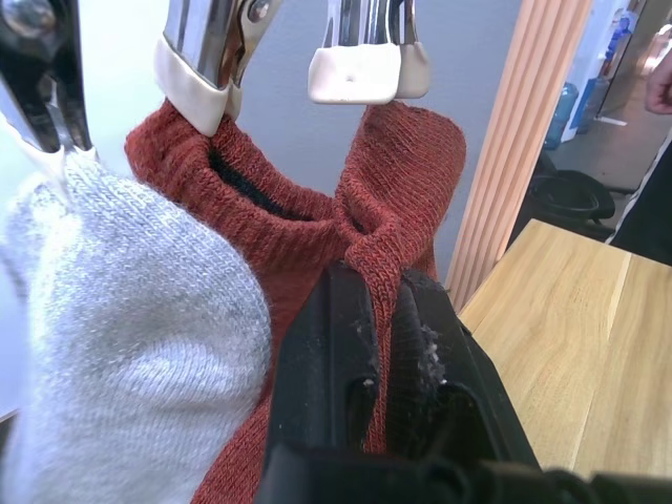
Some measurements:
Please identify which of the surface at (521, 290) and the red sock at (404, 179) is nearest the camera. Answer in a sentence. Between the red sock at (404, 179) and the surface at (521, 290), the nearer to the camera turns out to be the red sock at (404, 179).
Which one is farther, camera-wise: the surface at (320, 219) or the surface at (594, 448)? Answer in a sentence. In terms of distance to the camera, between the surface at (320, 219) and the surface at (594, 448) the larger belongs to the surface at (594, 448).
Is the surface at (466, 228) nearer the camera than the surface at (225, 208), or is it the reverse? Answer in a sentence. Checking the surface at (466, 228) against the surface at (225, 208), the one with less depth is the surface at (225, 208).
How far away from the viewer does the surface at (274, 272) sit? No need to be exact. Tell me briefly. From the lens, the surface at (274, 272) is about 9cm away.
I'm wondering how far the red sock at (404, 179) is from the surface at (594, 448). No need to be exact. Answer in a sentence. The distance of the surface at (594, 448) from the red sock at (404, 179) is about 27cm.
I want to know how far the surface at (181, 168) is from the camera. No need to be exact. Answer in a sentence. The camera sees the surface at (181, 168) at a depth of 9cm.
